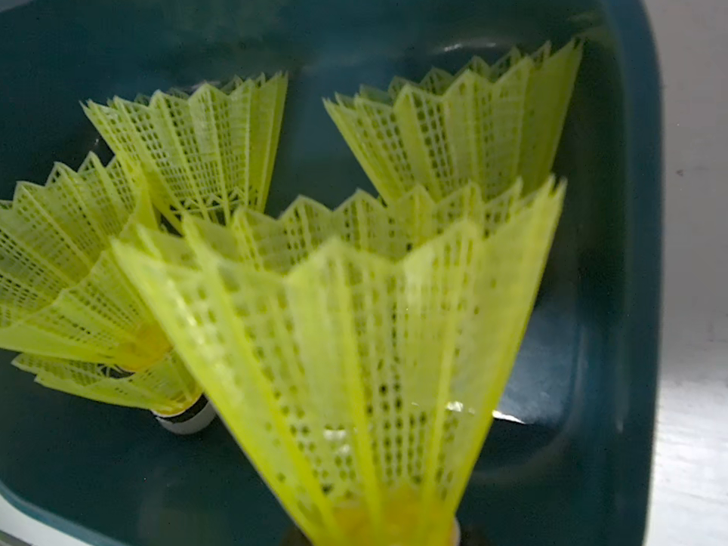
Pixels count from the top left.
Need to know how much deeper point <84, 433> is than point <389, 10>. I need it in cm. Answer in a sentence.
Point <84, 433> sits 6.5 centimetres further back.

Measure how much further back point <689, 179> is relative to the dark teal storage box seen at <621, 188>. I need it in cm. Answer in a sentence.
Point <689, 179> sits 4.6 centimetres further back.

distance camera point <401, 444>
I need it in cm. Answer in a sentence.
That's 7.8 centimetres.

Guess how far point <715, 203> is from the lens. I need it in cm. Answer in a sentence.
It's roughly 13.4 centimetres from the lens.

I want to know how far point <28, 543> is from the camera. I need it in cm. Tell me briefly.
31.8 centimetres from the camera.

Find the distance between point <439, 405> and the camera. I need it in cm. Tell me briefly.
Looks like 7.8 centimetres.

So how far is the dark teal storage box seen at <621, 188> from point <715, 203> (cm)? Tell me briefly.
Best guess: 6.6 centimetres.

